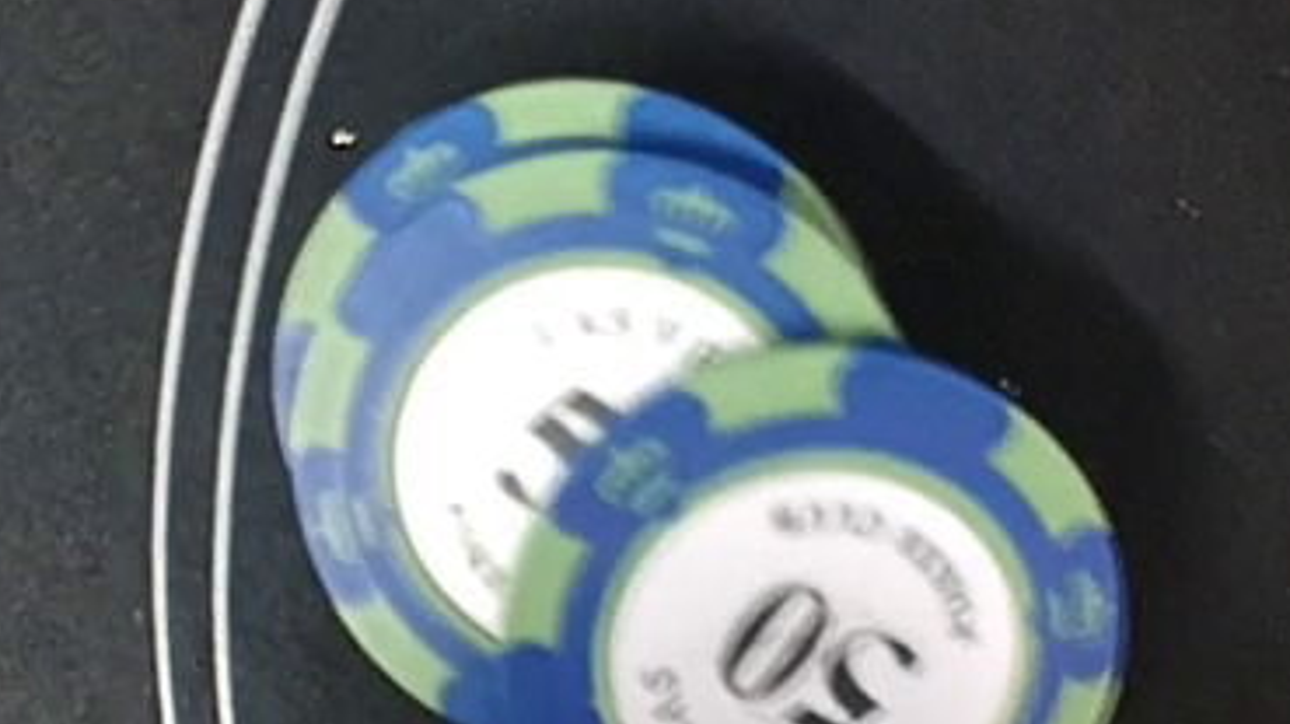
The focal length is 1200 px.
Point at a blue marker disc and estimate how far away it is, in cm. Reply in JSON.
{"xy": [816, 662], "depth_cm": 7.2}
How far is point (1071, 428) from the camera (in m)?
0.09
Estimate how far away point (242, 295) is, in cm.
8.8
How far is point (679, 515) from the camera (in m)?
0.07
